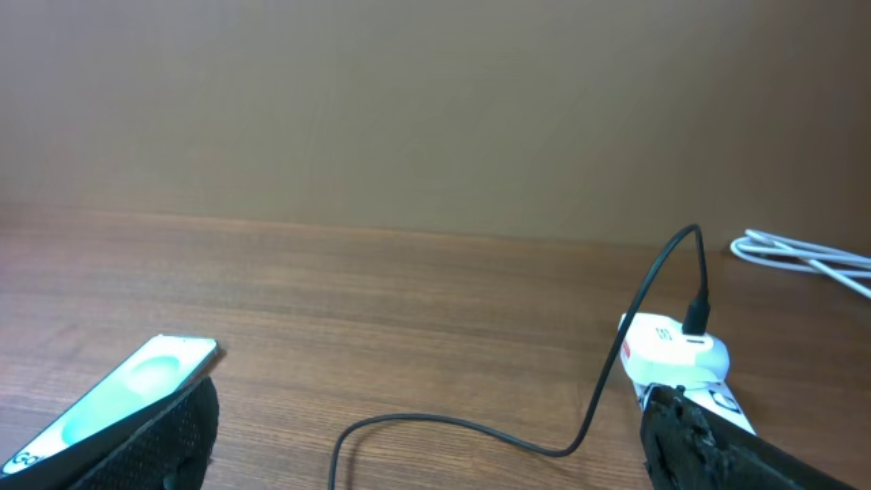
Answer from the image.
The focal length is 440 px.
[request] Which of the phone at (165, 365) and the white adapter is closer to the fingertips of the robot arm?
[reply] the white adapter
